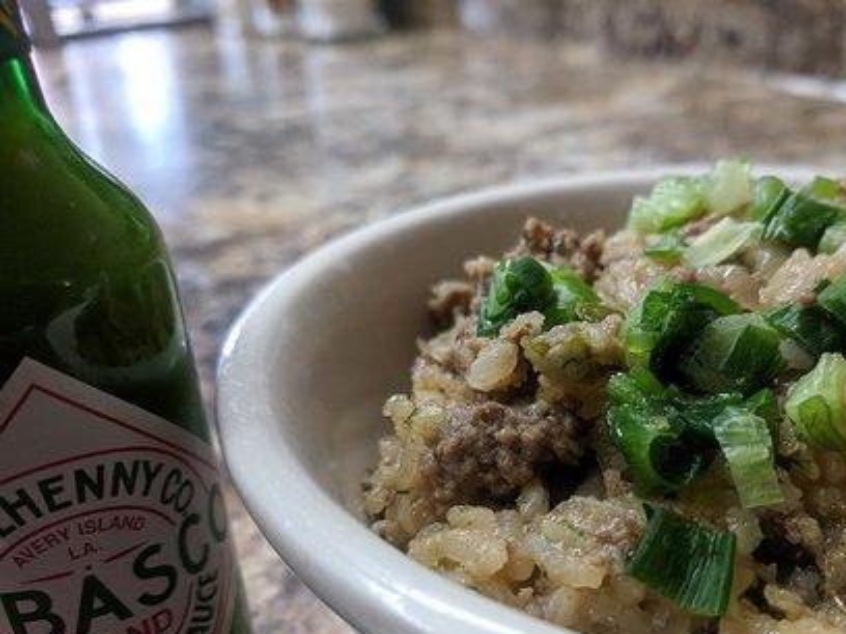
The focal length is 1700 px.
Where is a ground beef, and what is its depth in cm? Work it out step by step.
Position in the image: (500, 450)
Endpoints: (428, 471), (581, 423)
Size in the image = √((581 - 428)² + (471 - 423)²) = 160 px
Actual size ≈ 2.0 cm
Distance = focal length × actual size / size in the image = 1700 × 2.0 / 160 = 21.2 cm
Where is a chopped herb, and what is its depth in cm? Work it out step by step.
Position in the image: (685, 562)
Endpoints: (645, 531), (728, 595)
Size in the image = √((728 - 645)² + (595 - 531)²) = 105 px
Actual size ≈ 1.2 cm
Distance = focal length × actual size / size in the image = 1700 × 1.2 / 105 = 19.4 cm
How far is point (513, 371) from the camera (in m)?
0.21
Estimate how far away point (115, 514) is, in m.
0.20
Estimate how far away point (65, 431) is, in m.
0.20
